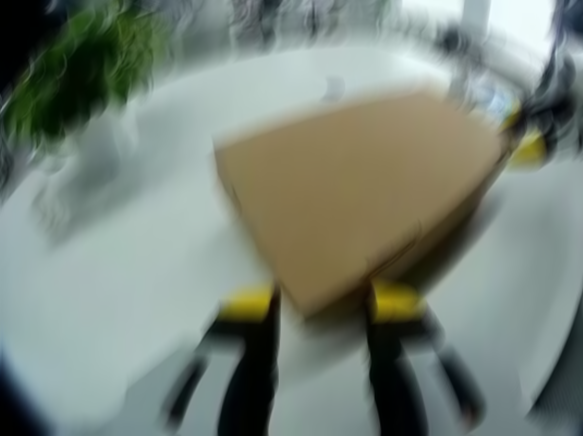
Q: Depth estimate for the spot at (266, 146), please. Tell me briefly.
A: Approximately 16.8 cm.
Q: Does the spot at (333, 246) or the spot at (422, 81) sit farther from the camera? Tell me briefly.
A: The spot at (422, 81).
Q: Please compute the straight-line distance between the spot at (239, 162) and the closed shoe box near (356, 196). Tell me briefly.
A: Estimated: 8.7 cm.
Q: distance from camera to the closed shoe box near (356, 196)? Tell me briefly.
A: About 13.3 cm from the camera.
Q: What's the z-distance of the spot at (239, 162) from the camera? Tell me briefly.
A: Its depth is about 16.2 cm.
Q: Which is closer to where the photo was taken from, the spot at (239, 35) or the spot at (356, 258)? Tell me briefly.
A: The spot at (356, 258).
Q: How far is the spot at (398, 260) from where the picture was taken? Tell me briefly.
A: About 11.9 cm.
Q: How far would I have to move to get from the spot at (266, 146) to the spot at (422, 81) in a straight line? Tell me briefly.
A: It's about 55.0 cm.
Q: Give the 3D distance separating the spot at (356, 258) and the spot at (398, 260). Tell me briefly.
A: Approximately 2.9 cm.
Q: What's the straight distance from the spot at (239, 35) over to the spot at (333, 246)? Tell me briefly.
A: About 295.0 cm, straight-line.
